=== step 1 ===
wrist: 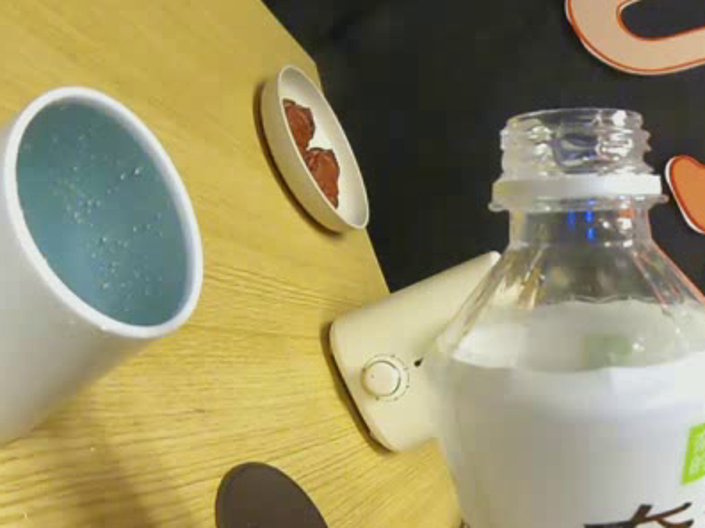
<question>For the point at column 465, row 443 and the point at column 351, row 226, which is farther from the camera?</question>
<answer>The point at column 351, row 226</answer>
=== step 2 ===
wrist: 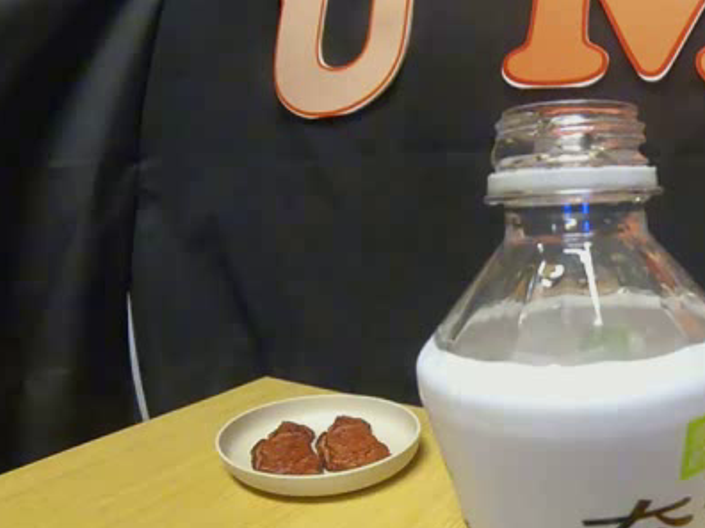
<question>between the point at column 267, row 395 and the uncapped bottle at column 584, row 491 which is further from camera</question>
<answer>The point at column 267, row 395</answer>
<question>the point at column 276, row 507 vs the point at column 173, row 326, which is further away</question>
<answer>The point at column 173, row 326</answer>
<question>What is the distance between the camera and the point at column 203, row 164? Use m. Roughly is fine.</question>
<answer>0.93m</answer>
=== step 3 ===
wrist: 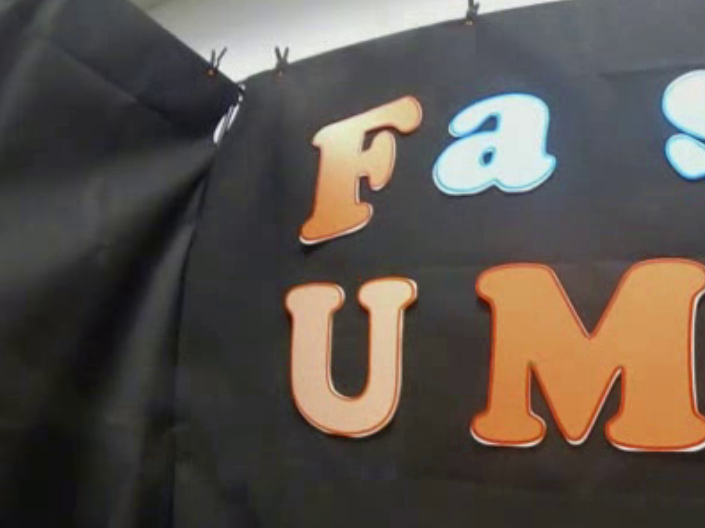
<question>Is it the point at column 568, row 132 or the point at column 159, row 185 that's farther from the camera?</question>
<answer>The point at column 159, row 185</answer>
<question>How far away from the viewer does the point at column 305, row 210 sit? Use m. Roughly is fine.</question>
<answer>1.23m</answer>
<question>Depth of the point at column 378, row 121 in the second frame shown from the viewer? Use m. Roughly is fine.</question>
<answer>0.69m</answer>
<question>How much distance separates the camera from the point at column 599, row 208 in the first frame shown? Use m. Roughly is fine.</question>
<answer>0.09m</answer>
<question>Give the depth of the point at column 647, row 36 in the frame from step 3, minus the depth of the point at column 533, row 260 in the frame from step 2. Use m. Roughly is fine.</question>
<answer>0.85m</answer>
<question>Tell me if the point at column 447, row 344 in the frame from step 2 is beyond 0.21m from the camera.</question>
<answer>No</answer>
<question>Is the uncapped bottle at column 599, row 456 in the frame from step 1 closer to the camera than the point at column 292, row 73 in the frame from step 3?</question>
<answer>Yes</answer>
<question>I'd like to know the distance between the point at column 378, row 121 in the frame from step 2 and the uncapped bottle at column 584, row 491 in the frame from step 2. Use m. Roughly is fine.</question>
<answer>0.66m</answer>
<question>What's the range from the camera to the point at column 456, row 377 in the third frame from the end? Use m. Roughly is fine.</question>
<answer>0.09m</answer>
